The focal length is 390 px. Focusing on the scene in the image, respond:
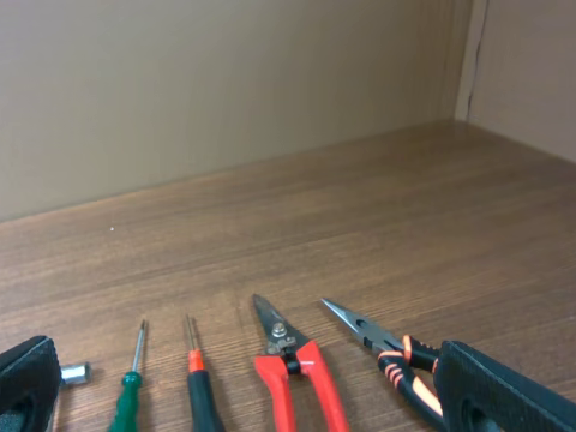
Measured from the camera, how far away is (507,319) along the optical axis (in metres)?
0.334

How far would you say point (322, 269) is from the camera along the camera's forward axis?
0.404 m

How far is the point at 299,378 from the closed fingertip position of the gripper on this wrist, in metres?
0.221

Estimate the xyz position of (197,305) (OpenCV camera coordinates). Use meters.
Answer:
(-0.088, 0.086, 0.369)

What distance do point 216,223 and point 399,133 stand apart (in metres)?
0.387

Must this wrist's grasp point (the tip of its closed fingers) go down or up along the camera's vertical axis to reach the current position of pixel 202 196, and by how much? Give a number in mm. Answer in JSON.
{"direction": "up", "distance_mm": 64}

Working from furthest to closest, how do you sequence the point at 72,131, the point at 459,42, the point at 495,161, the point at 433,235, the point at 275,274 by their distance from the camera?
1. the point at 459,42
2. the point at 495,161
3. the point at 72,131
4. the point at 433,235
5. the point at 275,274

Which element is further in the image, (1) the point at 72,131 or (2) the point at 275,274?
(1) the point at 72,131

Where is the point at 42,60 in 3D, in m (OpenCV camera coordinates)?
(-0.319, -0.203, 0.472)

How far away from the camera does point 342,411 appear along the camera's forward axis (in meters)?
0.258

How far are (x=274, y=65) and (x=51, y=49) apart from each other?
1.003 feet

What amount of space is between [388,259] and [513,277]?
0.358 ft

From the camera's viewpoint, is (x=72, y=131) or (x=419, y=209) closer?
(x=419, y=209)

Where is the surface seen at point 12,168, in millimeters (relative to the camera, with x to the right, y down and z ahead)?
(-399, -69, 522)

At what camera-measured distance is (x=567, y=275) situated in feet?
1.228

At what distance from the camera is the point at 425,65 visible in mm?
671

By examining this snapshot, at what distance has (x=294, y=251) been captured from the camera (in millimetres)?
434

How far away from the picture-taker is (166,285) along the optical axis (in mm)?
399

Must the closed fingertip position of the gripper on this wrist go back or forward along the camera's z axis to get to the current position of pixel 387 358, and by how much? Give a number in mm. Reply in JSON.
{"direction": "forward", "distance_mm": 195}

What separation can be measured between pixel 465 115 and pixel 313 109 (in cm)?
28.6

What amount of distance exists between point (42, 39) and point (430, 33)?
0.572 metres

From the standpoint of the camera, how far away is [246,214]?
1.676 ft

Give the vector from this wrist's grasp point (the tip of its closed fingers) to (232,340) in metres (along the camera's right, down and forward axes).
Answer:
(-0.038, 0.072, 0.236)

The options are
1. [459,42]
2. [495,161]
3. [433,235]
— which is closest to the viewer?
[433,235]

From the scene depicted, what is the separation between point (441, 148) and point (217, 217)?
1.218ft

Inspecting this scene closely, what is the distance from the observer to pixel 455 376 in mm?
91
